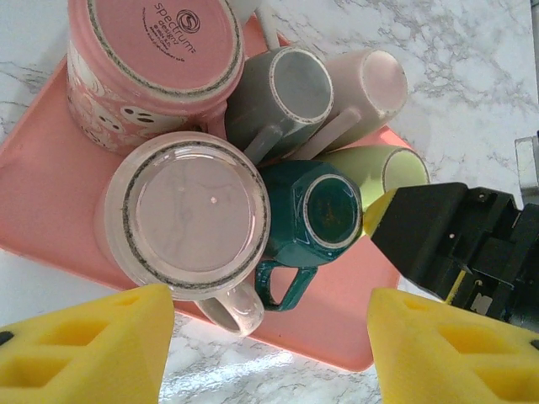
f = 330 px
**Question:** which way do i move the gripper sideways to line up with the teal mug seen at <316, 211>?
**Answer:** right

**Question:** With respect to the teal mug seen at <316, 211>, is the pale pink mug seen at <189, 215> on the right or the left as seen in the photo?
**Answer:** left

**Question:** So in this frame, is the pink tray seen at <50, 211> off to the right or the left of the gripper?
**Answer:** left

